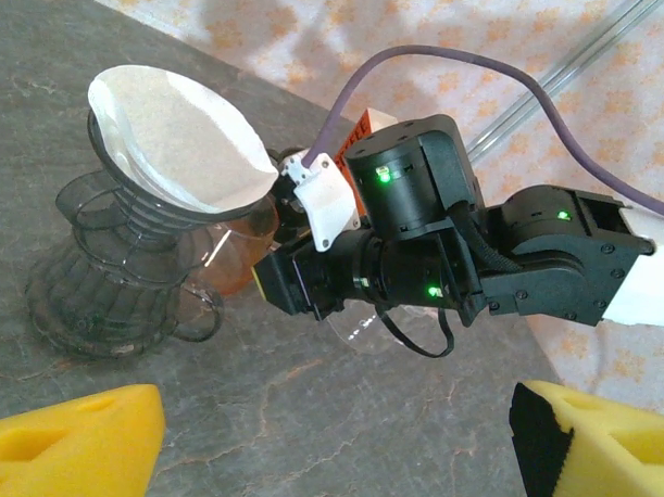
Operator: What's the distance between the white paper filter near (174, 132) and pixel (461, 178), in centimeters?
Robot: 16.4 cm
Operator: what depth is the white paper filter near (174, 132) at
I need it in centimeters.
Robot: 23.8 cm
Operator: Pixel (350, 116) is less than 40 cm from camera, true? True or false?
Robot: False
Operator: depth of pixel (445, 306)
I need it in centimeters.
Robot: 27.5 cm
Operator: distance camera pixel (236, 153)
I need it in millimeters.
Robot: 262 mm
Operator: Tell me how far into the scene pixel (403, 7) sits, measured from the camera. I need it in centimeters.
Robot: 70.6 cm
